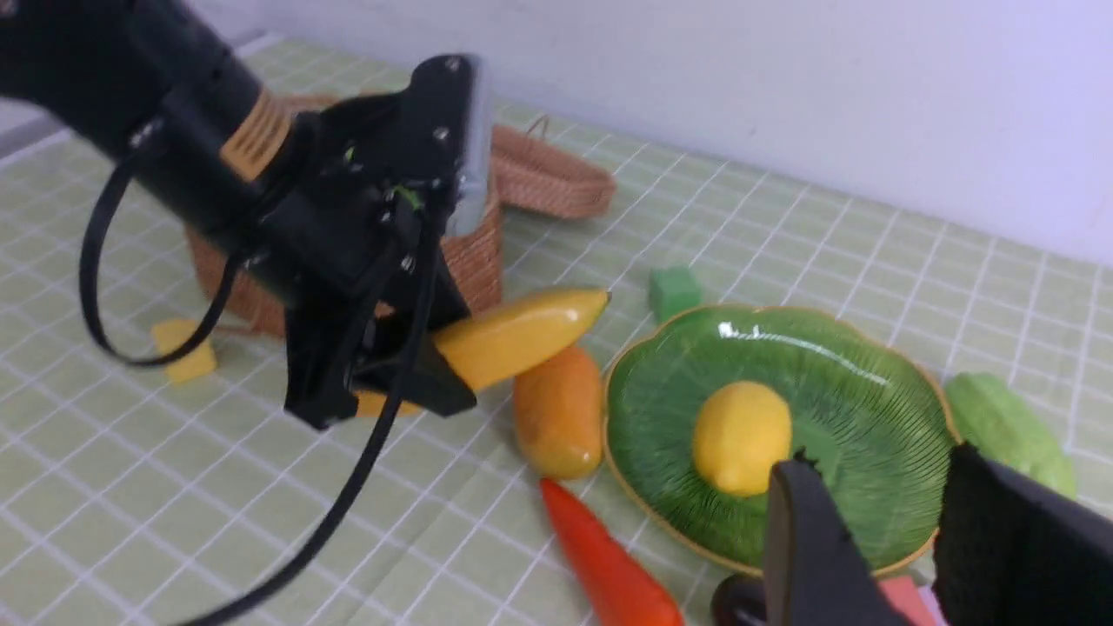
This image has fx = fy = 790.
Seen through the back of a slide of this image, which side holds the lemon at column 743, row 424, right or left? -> left
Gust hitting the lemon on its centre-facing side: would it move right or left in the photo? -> right
